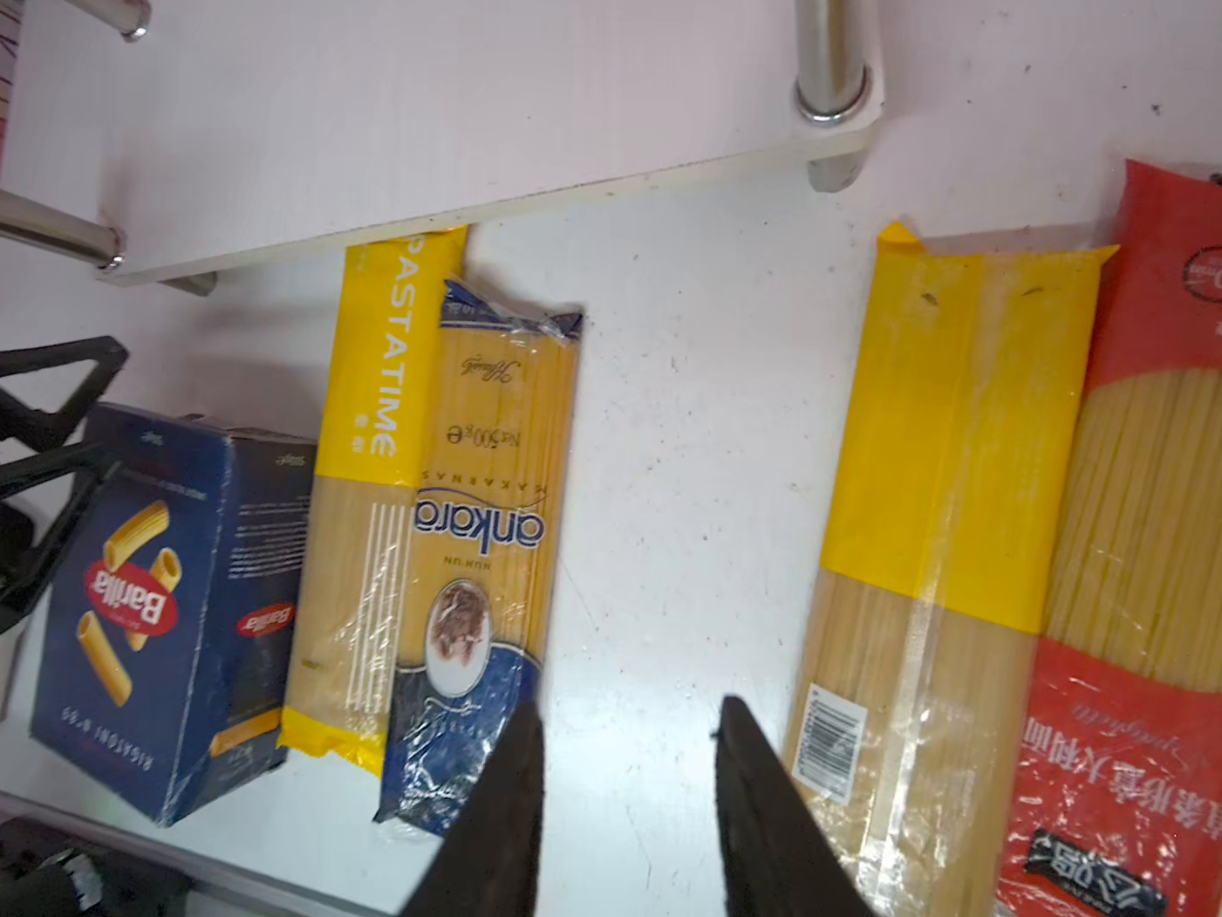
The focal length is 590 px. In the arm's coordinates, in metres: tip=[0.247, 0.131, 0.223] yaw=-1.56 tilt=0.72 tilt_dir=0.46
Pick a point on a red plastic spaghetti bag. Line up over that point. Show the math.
Red plastic spaghetti bag: at (1211, 464)
Spot straight below the gripper: (762, 577)
Gap right in the image ≈ 0.168 m
Gap up in the image ≈ 0.047 m
Image right, in the arm's axes = (cos(yaw), sin(yaw)) = (cos(-1.56), sin(-1.56)) = (0.011, -1.000)
Image up, in the arm's axes = (-sin(yaw), cos(yaw)) = (1.000, 0.011)
Move = gap right × image right + gap up × image up = 0.168 × (0.011, -1.000) + 0.047 × (1.000, 0.011) = (0.049, -0.167) m
New position = tip + move = (0.247, 0.131) + (0.049, -0.167) = (0.296, -0.036) m
Length of the move = √(0.049² + (-0.167)²) = 0.174 m
Lined up before moving (within 0.02 m)? 0.174 ≥ 0.02, so no
